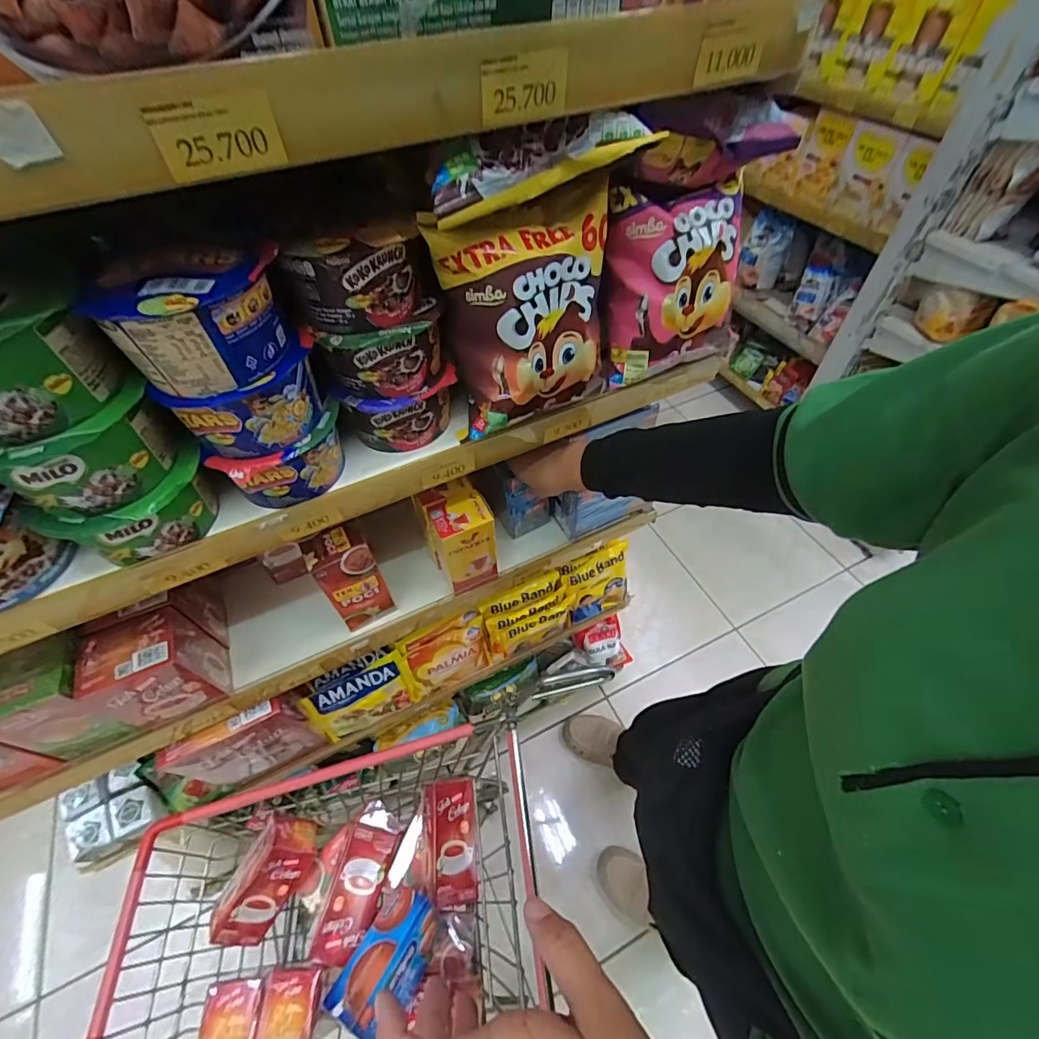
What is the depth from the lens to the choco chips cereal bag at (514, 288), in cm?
38.1
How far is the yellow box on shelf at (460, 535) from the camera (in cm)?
58.5
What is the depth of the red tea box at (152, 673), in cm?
51.1
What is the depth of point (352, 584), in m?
0.54
